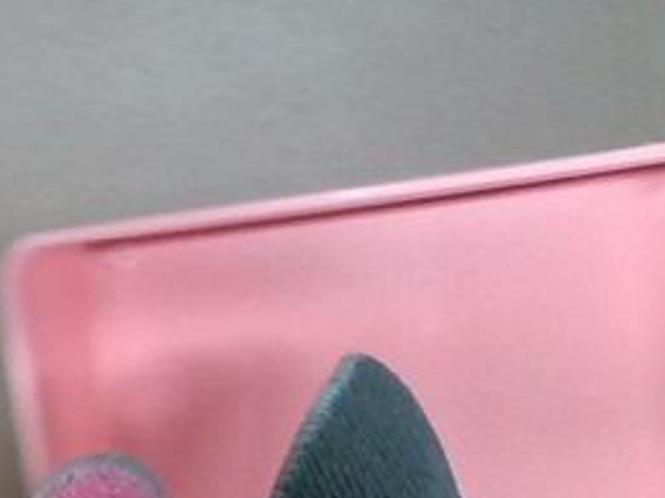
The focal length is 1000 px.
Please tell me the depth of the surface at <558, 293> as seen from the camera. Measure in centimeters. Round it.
Depth: 38 cm.
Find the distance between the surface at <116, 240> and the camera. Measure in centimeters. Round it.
I'd estimate 36 cm.
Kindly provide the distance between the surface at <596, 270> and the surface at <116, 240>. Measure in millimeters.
I'd say 176 mm.
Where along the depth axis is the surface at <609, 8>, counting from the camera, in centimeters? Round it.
The camera is 38 cm from the surface at <609, 8>.
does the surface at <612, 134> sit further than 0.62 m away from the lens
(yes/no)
No.
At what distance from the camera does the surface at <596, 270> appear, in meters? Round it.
Around 0.38 m.
